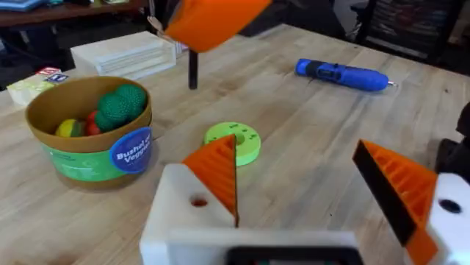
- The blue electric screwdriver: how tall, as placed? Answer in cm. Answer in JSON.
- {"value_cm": 4.0}
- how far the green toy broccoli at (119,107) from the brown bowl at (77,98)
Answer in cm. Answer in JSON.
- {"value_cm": 10.1}
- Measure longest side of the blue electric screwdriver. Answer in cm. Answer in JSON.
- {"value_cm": 24.5}
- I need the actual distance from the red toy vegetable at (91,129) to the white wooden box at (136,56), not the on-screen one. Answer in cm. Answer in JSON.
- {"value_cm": 28.3}
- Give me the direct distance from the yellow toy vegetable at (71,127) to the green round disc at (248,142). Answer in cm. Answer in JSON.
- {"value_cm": 24.4}
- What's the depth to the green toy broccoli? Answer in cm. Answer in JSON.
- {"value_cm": 32.9}
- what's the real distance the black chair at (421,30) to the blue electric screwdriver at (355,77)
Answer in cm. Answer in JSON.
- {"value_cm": 124.6}
